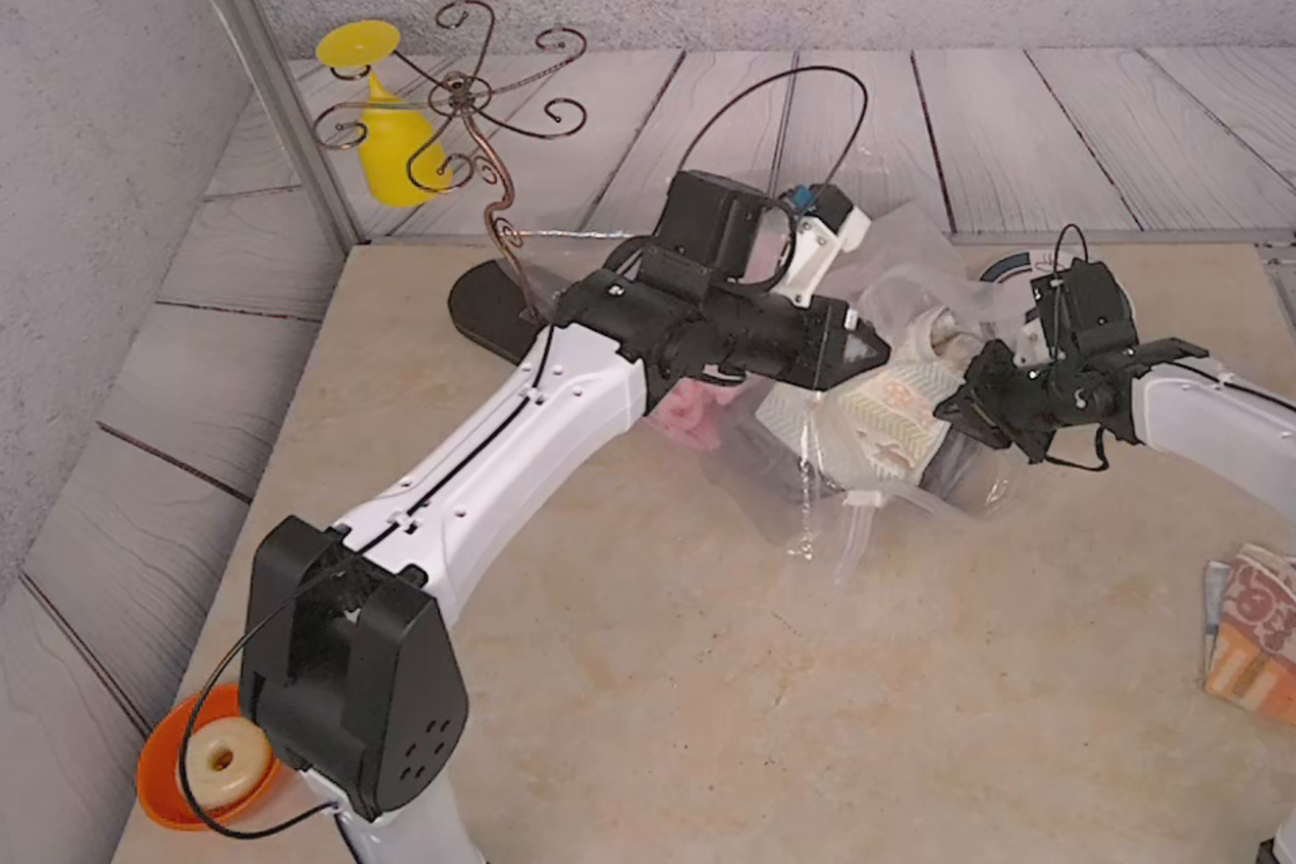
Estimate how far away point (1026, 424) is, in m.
0.861
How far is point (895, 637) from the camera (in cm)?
91.4
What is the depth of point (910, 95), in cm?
112.6
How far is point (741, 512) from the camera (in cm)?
89.4
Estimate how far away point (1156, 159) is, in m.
1.194
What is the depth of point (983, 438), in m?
0.898
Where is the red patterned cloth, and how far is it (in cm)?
(1256, 654), 87.2 cm
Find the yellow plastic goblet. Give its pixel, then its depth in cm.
(405, 158), 85.0 cm
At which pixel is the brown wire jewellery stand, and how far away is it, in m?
(451, 157), 0.857 m
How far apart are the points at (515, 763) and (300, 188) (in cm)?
69.4
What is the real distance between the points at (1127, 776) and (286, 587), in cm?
68.4
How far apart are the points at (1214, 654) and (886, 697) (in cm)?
28.7
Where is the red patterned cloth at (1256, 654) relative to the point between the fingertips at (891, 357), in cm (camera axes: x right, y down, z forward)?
32.1, 25.7, 8.2
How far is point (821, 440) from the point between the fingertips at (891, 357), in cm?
9.6
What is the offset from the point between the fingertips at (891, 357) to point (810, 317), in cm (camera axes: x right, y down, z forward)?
-6.5, -3.1, -7.4
